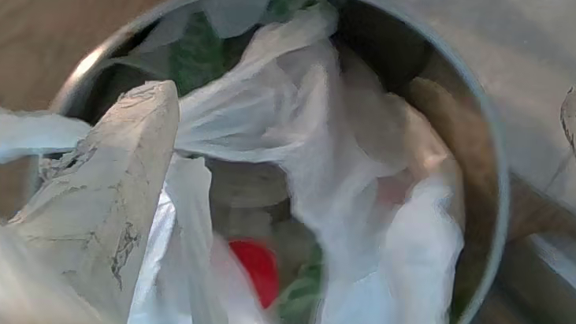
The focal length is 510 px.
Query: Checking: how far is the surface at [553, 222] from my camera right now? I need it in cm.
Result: The depth is 62.3 cm.
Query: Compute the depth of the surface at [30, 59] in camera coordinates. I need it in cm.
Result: Approximately 46.8 cm.
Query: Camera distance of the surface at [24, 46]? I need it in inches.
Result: Roughly 18.3 in from the viewpoint.
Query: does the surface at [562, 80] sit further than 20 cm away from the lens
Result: yes
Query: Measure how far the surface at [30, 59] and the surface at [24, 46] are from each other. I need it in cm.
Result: Roughly 1.2 cm in a straight line.
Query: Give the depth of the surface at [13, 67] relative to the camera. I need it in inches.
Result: Roughly 18.4 in.
